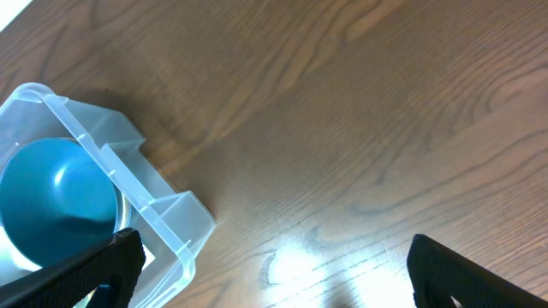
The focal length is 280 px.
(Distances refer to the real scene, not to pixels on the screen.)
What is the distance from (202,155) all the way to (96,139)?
0.14m

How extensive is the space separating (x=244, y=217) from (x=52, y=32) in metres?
0.41

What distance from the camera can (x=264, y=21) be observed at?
1.240 feet

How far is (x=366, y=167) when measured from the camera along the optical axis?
0.37 metres

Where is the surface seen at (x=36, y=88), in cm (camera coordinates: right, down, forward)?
(-24.9, -6.8, 29.1)

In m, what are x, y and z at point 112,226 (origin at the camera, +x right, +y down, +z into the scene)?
(-0.236, 0.109, 0.409)

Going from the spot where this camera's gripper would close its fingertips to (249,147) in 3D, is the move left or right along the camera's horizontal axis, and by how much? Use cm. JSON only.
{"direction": "left", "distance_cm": 3.1}

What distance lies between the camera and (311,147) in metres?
0.38

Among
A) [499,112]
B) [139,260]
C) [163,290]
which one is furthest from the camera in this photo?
[499,112]

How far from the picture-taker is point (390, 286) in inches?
15.05

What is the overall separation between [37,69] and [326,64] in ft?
1.48

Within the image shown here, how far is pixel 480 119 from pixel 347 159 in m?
0.17

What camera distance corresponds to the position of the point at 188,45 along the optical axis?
0.40 metres

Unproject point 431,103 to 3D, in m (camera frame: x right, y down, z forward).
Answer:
(0.206, -0.063, 0.355)

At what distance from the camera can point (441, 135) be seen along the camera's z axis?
35.6 centimetres

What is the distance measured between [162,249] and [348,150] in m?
0.32

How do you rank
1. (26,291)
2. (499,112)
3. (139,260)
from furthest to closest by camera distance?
(499,112) > (139,260) > (26,291)

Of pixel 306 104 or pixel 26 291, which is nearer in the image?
pixel 26 291

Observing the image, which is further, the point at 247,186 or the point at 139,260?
the point at 247,186

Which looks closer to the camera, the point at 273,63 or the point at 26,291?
the point at 26,291

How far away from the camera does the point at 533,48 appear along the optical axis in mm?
332

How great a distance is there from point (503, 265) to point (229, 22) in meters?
0.49

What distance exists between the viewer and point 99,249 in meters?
0.08

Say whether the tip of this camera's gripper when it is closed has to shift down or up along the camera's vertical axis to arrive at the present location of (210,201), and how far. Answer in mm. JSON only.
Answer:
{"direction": "down", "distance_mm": 37}

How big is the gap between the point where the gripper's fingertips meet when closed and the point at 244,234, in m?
0.33

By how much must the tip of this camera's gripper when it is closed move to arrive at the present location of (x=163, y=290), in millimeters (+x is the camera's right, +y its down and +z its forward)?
(-122, 121, 218)

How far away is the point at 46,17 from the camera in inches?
16.78
